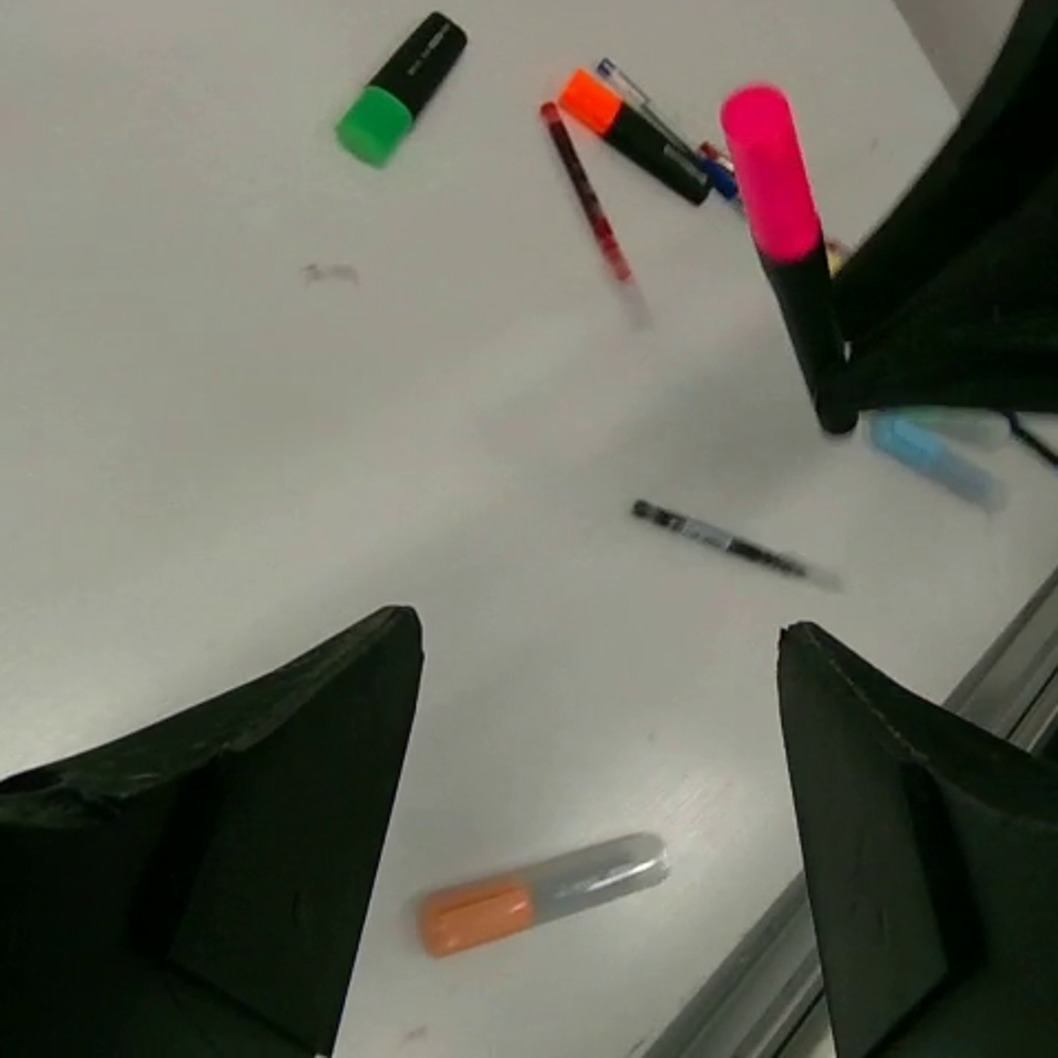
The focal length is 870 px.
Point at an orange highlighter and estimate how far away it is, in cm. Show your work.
Pixel: (483, 913)
Edge pixels: (535, 865), (551, 920)
Size in pixels = sqrt((551 - 535)^2 + (920 - 865)^2) = 57 px
Physical size: about 2.4 cm
Distance from the camera = focal length * physical size / size in pixels = 870 * 2.4 / 57 = 36.6 cm
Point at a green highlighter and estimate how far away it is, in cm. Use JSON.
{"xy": [403, 85], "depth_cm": 43.9}
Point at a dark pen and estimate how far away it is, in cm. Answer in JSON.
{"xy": [709, 536], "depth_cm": 47.6}
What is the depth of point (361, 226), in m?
0.43
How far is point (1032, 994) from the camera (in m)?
0.06
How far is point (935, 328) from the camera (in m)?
0.23
